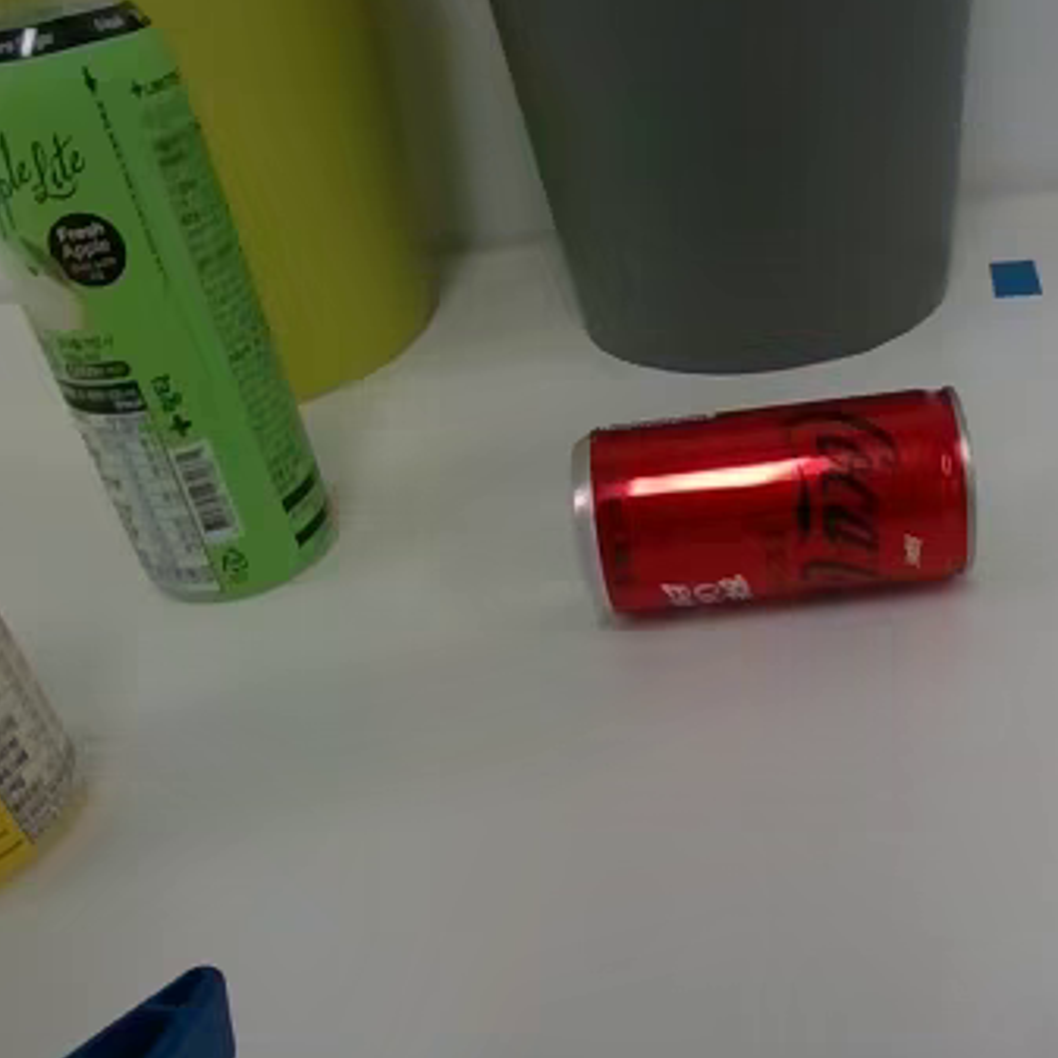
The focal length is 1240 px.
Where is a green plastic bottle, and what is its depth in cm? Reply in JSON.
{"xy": [76, 139], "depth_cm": 30.8}
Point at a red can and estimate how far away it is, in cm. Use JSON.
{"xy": [880, 488], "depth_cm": 31.9}
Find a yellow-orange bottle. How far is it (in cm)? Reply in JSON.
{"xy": [1, 767], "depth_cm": 29.0}
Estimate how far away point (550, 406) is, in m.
0.474
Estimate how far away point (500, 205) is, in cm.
60.7
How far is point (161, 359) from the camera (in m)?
0.342
